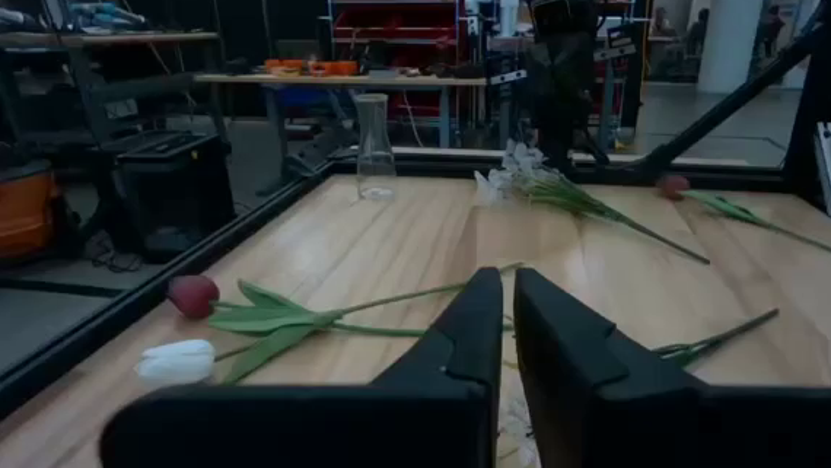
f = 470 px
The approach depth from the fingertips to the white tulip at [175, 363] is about 163 mm.
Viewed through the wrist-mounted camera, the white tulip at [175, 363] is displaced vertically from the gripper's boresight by 149 mm down.
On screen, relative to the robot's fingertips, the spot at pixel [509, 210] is higher.
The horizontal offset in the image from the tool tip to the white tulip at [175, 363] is 208 mm left.
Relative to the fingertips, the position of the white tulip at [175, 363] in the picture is lower.
